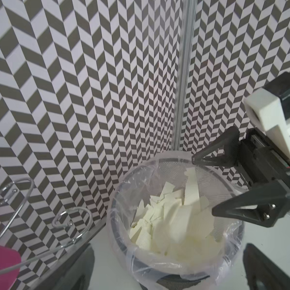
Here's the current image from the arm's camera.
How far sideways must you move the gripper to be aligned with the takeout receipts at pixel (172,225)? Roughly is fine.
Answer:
2 cm right.
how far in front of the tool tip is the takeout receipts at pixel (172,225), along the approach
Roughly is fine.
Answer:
~19 cm.
